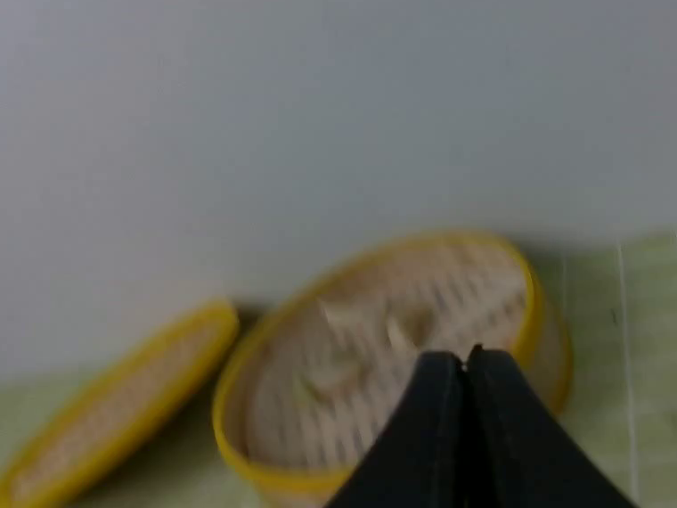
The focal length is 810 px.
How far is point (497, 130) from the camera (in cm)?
64.2
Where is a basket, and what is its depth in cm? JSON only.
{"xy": [458, 274], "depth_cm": 69.1}
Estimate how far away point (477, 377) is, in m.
0.104
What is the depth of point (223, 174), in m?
0.714
